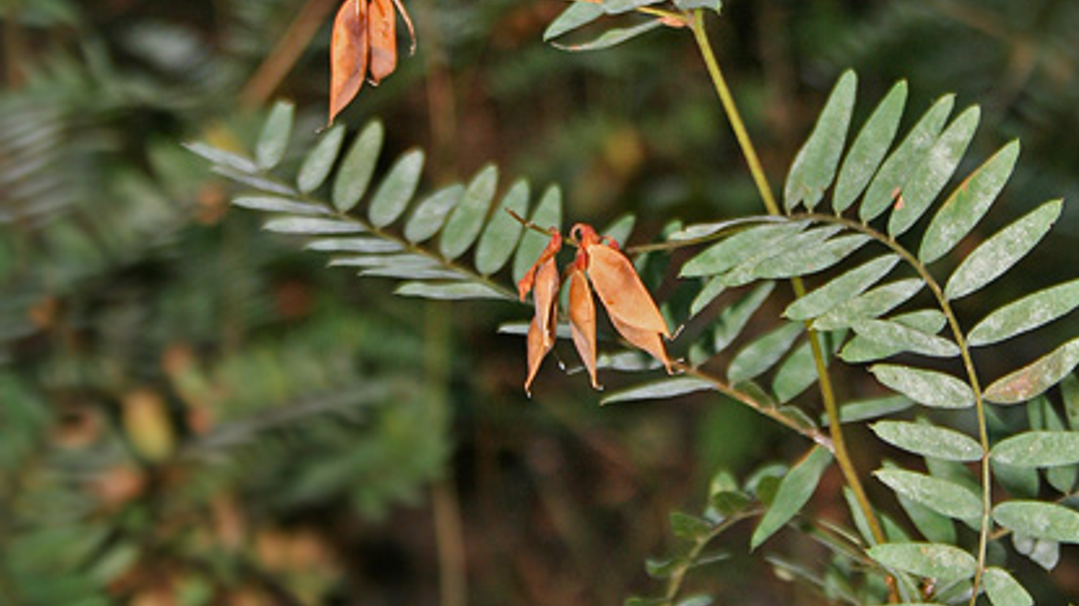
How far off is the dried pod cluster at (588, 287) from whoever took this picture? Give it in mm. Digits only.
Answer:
392
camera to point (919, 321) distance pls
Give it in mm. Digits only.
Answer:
403
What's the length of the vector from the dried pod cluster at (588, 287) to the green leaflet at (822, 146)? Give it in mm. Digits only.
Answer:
49
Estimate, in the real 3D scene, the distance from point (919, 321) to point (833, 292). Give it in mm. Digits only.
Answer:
15
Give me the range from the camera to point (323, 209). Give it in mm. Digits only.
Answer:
441
